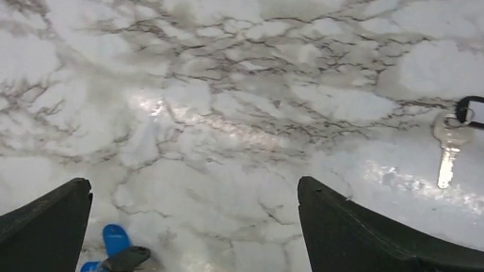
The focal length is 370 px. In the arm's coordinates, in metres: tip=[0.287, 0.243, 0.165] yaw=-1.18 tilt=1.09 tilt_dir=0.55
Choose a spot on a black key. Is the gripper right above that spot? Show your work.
Black key: pixel (125, 261)
Where the gripper would land: (254, 199)
Error right in the picture ≈ -0.092 m
Error up in the picture ≈ -0.045 m
Picture right, in the arm's axes = (cos(yaw), sin(yaw)) = (cos(-1.18), sin(-1.18)) = (0.381, -0.925)
Picture up, in the arm's axes = (-sin(yaw), cos(yaw)) = (0.925, 0.381)
Move = error right × picture right + error up × picture up = -0.092 × (0.381, -0.925) + (-0.045) × (0.925, 0.381) = (-0.077, 0.068) m
Target = tip + move = (0.287, 0.243) + (-0.077, 0.068) = (0.210, 0.311) m
Distance to move = √((-0.077)² + 0.068²) = 0.103 m
Lined up (within 0.02 m)? 0.103 ≥ 0.02, so no
